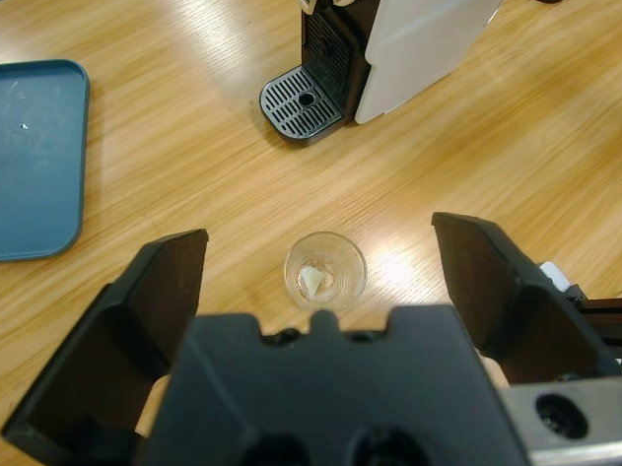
estimated depth of the tumbler located at column 326, row 272 (cm): 33.2
range to the grate located at column 302, row 102 (cm): 35.5
extra camera distance pixel column 298, row 38 compared to pixel column 395, row 236 (cm): 5.7
sensor-to-pixel column 33, row 343 distance (cm): 28.7
dist the grate located at column 302, row 102 to the tumbler located at column 326, row 272 (cm): 20.1
lens-to-pixel column 358, row 221 distance (cm): 35.2
pixel column 43, row 346 z-depth (cm): 28.7
pixel column 395, row 236–pixel column 10, row 355 distance (cm): 42.7
